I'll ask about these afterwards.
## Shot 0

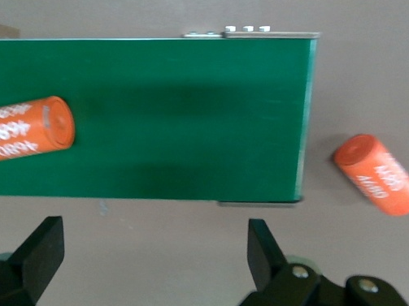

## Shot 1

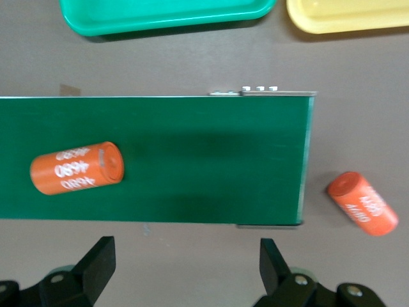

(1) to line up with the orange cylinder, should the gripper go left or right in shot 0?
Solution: left
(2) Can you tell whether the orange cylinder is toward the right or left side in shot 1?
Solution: left
